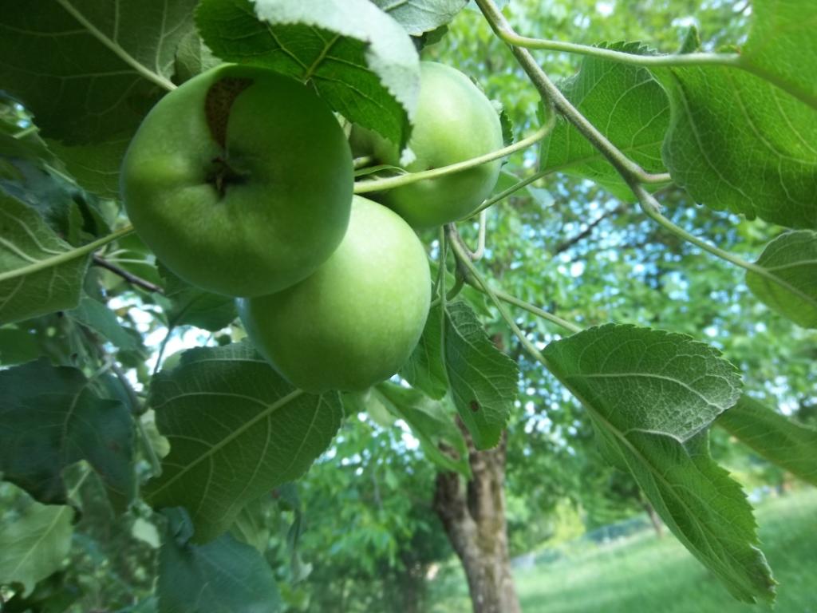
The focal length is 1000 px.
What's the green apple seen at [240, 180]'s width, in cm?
5.3 centimeters
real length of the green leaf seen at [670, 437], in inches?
Looks like 3.8 inches.
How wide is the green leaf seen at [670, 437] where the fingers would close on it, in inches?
I'd put it at 1.7 inches.
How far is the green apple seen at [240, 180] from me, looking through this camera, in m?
I'd say 0.233 meters.
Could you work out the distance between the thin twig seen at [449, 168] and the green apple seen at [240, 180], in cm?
approx 6.0 centimeters
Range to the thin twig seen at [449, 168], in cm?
It's about 26.6 centimeters away.
